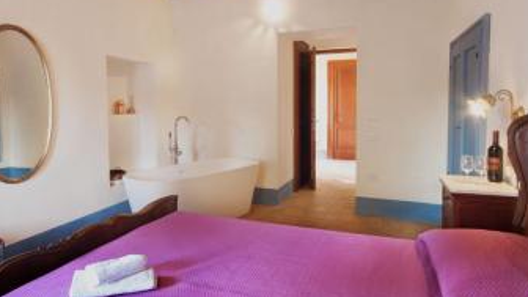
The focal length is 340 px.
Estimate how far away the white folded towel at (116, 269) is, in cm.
124.4
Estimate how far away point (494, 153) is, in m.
1.979
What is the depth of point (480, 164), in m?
2.248
